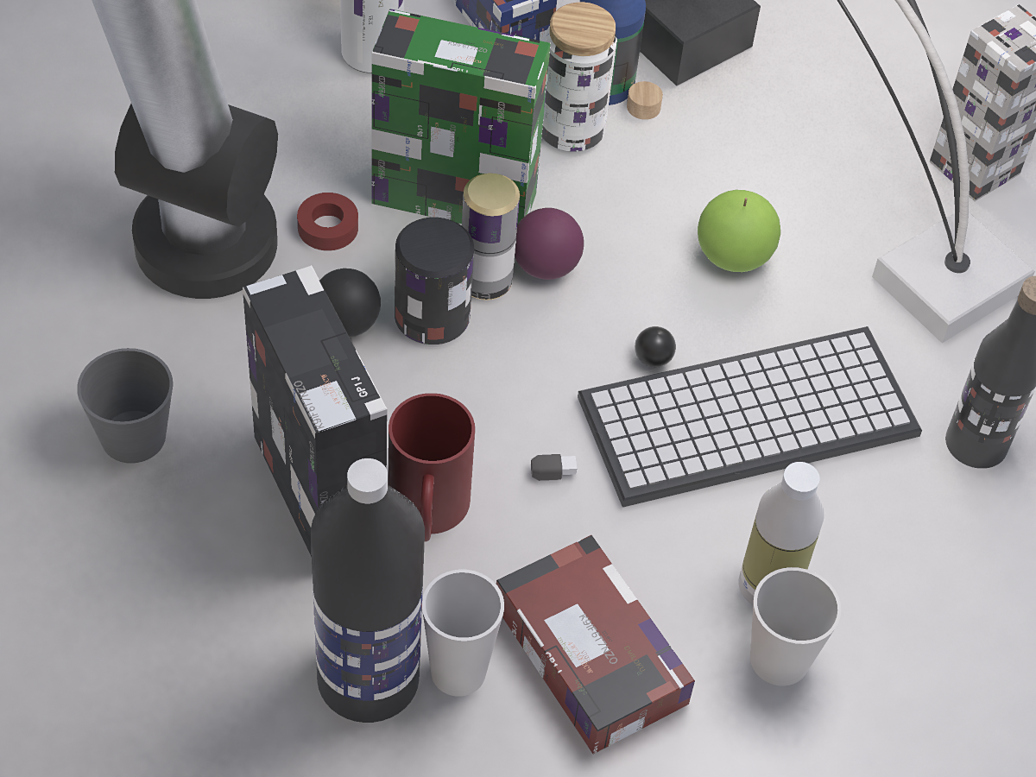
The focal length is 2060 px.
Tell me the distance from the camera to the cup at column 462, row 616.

Approx. 176 centimetres

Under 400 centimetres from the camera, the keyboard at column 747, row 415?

Yes

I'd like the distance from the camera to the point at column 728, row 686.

Approx. 179 centimetres

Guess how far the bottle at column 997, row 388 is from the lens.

Approx. 185 centimetres

